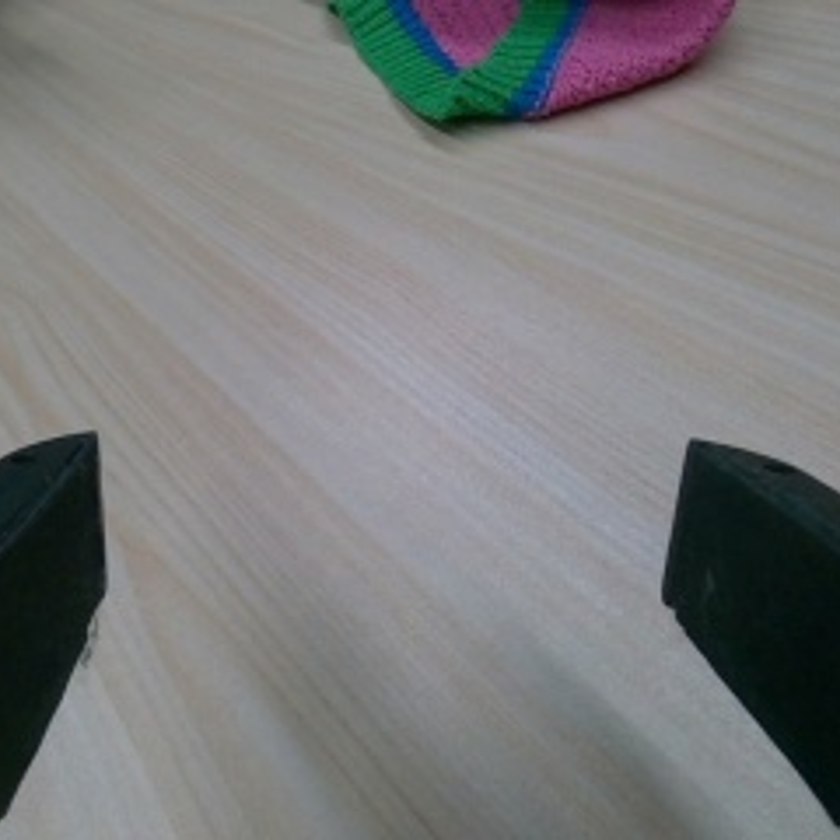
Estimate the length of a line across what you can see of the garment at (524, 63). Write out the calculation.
Physical span ~ 10.3 cm
Endpoints: (365, 63), (687, 63)
Span in the image = 687 - 365 = 322 px
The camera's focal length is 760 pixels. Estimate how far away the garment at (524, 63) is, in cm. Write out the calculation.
Depth = focal length * physical span / span in the image = 760 * 10.3 / 322 = 24.3 cm
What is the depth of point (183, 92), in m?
0.29
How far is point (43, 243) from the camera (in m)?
0.25
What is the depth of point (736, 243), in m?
0.18
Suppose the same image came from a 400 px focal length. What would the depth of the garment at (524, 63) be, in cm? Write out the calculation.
Depth = focal length * physical span / span in the image = 400 * 10.3 / 322 = 12.8 cm
